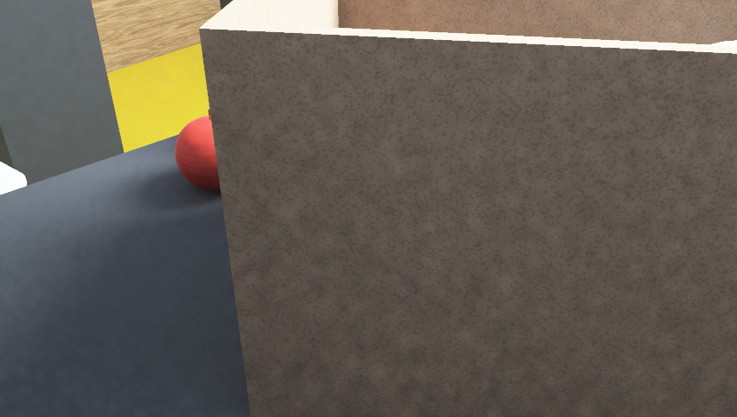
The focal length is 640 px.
At what distance from the camera does the point at x=473, y=385 appear? Give it in cm. Answer in a sentence.
The camera is 32.6 centimetres from the point at x=473, y=385.
Based on this photo, what's the distance between the point at x=107, y=345 and the point at x=730, y=265? Give it in cm. Tell me briefly.
Somewhere around 35.3 centimetres.
What's the length of the vector from the point at x=473, y=385 to the point at x=352, y=294? Give it in cm. Tell me briefly.
Roughly 8.0 centimetres in a straight line.
I'd like the distance from the camera to the point at x=107, y=345. Give it in cm. Tell me briefly.
41.1 centimetres, roughly.
How much distance separates the camera from the point at x=408, y=248? Give it in cm. Tell me briefly.
Around 28.7 centimetres.
At what distance from the camera does the point at x=352, y=294 appear? Give it in cm. Answer in a sentence.
I'd estimate 30.5 centimetres.
Estimate depth: the point at x=49, y=182. Give it in cm. Tell me briefly.
Around 58.6 centimetres.
Depth estimate for the point at x=448, y=407, please. Give it in cm. Answer in a sentence.
That's 33.7 centimetres.
